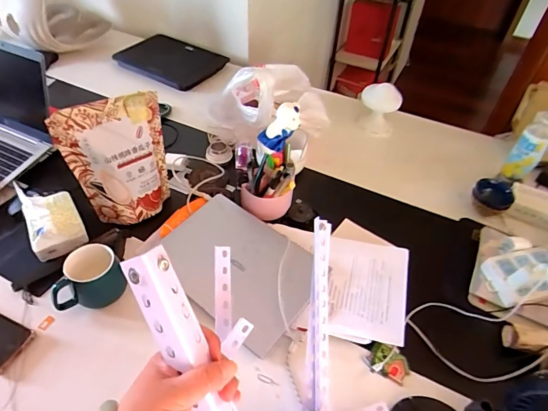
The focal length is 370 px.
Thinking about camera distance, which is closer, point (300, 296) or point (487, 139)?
point (300, 296)

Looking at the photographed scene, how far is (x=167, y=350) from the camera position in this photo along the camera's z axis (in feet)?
1.07

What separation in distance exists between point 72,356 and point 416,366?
585 millimetres

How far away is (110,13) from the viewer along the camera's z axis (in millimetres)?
1615

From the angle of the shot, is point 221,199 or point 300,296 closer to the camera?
point 300,296

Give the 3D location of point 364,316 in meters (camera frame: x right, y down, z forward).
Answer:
(0.164, 0.201, 0.680)

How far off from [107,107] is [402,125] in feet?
2.83

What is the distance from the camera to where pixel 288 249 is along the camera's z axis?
753 mm

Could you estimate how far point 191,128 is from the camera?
1.10 metres

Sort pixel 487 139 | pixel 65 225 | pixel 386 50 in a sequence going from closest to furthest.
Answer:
pixel 65 225, pixel 487 139, pixel 386 50

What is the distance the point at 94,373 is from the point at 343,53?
227.6 centimetres

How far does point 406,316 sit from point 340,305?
121 millimetres

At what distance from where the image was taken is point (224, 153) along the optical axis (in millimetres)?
980

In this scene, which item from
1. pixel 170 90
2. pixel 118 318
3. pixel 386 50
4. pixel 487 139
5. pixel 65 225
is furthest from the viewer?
pixel 386 50

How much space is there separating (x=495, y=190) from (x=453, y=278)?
274 mm

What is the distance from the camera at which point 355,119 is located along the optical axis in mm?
1169

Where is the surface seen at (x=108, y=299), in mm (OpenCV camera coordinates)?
(-307, 174, 693)

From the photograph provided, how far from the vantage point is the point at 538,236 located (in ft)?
2.81

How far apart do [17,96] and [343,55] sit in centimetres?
185.5

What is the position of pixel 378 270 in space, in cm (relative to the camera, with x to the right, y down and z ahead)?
(20.9, 12.9, 74.6)

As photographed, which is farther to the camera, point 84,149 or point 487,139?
point 487,139

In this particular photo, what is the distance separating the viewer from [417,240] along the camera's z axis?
84.2 centimetres

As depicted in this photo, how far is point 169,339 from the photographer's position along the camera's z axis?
32.4cm
